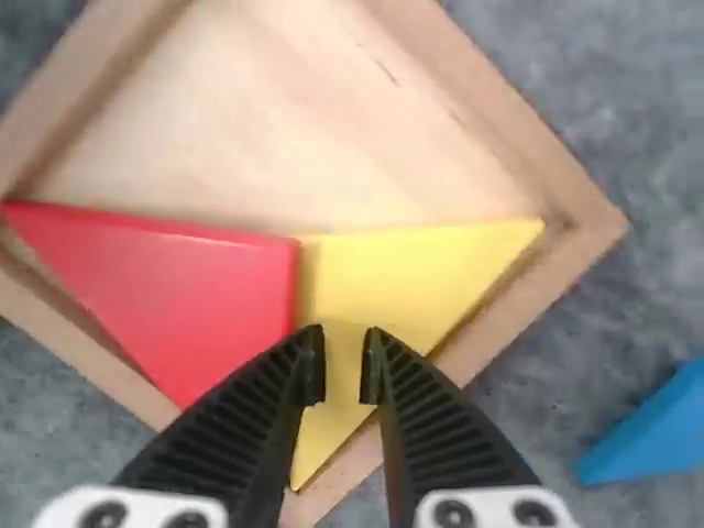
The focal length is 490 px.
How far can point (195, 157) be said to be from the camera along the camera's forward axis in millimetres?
119

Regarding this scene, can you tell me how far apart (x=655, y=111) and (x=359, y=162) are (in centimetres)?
7.5

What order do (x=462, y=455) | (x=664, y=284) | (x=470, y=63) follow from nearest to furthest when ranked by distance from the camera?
(x=462, y=455), (x=470, y=63), (x=664, y=284)

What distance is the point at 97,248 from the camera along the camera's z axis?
11.4 cm

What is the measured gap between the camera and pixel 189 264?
0.380ft

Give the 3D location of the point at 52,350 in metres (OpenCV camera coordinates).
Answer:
(-0.077, 0.021, 0.123)

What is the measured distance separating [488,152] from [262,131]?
0.054 meters

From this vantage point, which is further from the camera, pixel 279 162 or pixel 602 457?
pixel 602 457

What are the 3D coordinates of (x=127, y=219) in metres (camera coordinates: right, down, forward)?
(-0.055, -0.010, 0.116)

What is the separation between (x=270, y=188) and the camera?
0.399 feet

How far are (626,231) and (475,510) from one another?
9.1 cm

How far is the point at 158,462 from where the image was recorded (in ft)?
0.271

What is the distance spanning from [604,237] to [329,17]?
3.30 inches

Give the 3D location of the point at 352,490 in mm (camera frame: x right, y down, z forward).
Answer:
(-3, 66, 146)

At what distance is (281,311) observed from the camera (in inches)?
4.70

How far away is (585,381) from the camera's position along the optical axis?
5.57 inches

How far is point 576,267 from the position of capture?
0.409ft

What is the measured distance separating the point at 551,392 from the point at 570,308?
25mm

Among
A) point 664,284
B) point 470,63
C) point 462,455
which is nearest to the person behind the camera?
point 462,455

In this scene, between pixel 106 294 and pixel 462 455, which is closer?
pixel 462 455

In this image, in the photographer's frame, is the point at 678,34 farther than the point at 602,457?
No

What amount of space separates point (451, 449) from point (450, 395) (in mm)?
14

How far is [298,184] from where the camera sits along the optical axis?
0.122 m
